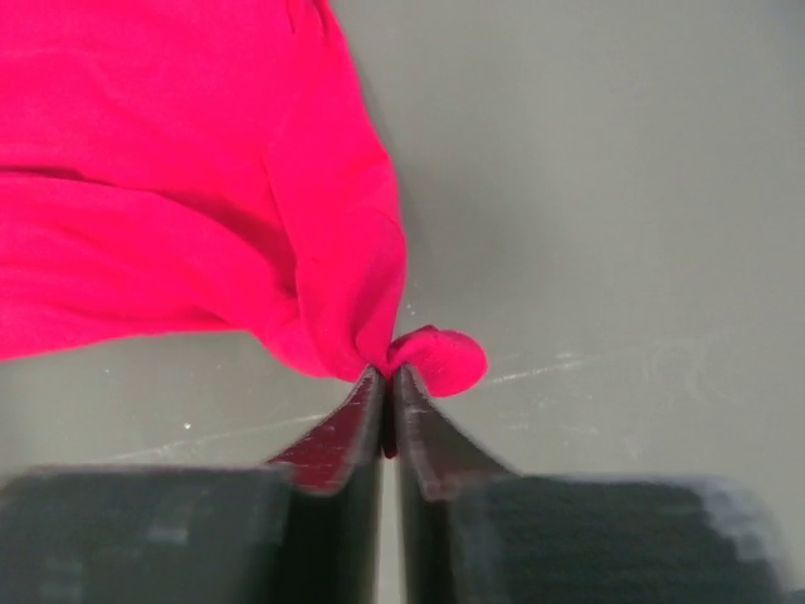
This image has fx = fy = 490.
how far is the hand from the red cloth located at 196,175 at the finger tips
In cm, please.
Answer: My estimate: 24.3 cm.
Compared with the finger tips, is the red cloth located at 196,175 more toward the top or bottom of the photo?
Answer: The red cloth located at 196,175 is nearer the top of the photo than the finger tips.
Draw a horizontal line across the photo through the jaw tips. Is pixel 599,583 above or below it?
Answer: Pixel 599,583 appears below the jaw tips in the photo.
